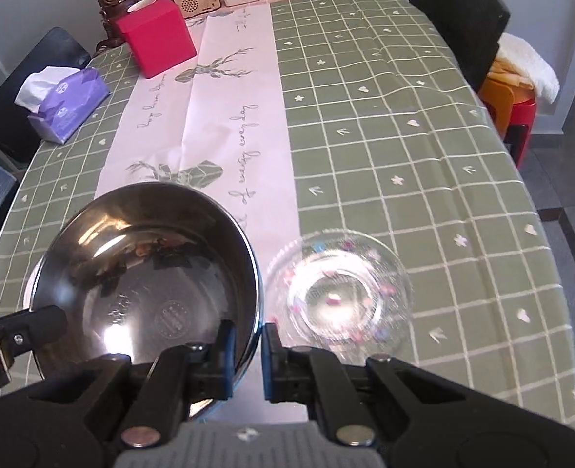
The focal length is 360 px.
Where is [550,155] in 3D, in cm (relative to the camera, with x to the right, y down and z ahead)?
(119.1, -35.3, 130.0)

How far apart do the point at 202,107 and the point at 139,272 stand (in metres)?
0.45

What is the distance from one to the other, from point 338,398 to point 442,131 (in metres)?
0.46

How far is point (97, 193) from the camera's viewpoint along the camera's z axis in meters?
0.49

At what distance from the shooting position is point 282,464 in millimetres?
49

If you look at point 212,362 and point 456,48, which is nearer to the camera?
point 212,362

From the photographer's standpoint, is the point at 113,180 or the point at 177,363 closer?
the point at 177,363

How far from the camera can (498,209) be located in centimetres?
37.7

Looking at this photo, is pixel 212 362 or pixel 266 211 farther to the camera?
pixel 266 211

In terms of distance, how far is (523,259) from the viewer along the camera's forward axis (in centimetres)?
34.1

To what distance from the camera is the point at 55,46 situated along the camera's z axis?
0.71m

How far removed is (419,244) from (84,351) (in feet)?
1.07

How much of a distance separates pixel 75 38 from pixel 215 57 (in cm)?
62.6

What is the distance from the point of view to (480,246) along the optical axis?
1.170 ft

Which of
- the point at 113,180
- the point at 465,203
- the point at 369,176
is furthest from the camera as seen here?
the point at 113,180

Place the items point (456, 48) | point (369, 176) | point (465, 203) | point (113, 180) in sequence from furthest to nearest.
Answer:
point (456, 48) → point (113, 180) → point (369, 176) → point (465, 203)

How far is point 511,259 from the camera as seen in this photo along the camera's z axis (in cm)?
34.3

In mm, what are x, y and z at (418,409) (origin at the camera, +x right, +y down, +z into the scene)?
(27, 34, 63)

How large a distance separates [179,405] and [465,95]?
0.56 meters

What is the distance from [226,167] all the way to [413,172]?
0.785 ft

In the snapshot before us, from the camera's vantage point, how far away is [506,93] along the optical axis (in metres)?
0.75

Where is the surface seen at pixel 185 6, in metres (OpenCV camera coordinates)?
(-0.245, -0.586, 0.782)

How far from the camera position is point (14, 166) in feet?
1.97
